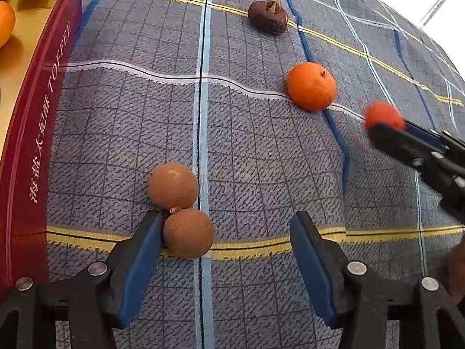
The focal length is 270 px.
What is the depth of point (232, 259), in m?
0.128
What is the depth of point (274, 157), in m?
0.166
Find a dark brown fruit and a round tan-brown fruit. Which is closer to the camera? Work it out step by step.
Dark brown fruit: pixel (267, 14), depth: about 21.8 cm
Round tan-brown fruit: pixel (187, 229), depth: about 10.7 cm
Depths: 10.7 < 21.8
Closer to the camera: round tan-brown fruit
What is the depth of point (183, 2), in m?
0.223
